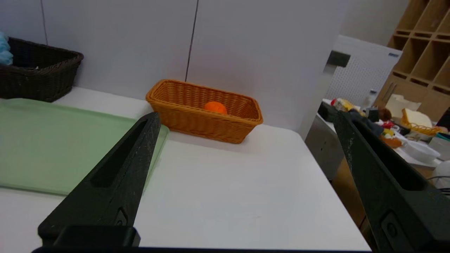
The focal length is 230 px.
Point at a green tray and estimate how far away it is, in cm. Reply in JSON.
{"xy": [58, 138], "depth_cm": 46.4}
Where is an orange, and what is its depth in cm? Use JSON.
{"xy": [214, 106], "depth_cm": 59.0}
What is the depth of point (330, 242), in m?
0.39
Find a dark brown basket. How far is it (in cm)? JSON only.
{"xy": [43, 83], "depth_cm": 52.8}
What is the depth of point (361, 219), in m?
1.60
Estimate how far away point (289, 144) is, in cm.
67.9
